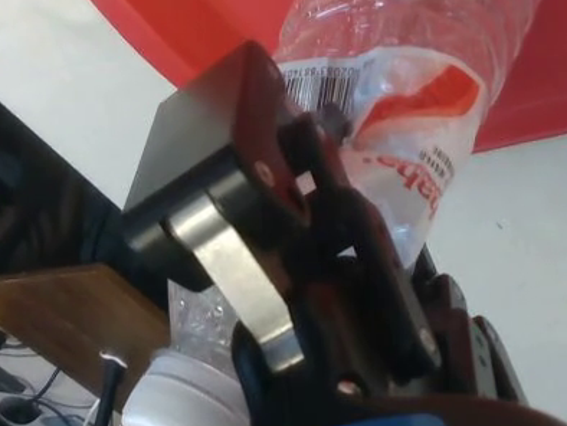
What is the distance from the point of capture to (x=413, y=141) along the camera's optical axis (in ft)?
0.782

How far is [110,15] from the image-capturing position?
0.429 m

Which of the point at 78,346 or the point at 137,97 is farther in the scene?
the point at 78,346

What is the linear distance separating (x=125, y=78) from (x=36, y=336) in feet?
2.283

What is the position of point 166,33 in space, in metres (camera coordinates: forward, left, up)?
(0.430, 0.057, 0.086)

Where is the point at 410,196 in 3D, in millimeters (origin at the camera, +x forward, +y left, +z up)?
(234, -34, 4)

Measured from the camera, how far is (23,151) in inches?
70.43

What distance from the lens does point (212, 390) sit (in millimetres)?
213

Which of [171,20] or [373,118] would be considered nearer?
[373,118]

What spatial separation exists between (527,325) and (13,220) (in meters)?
1.401

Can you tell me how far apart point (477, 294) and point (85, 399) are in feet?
3.099

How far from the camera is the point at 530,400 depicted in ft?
2.088

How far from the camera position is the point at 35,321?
3.545ft

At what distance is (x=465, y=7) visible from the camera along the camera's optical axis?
10.44 inches

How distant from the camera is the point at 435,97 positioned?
0.803 feet

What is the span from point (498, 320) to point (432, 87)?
34.7 cm

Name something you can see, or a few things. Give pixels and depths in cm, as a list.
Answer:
- bottle [423, 48]: 24.9 cm
- white cap [184, 415]: 21.1 cm

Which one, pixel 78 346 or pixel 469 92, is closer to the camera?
pixel 469 92
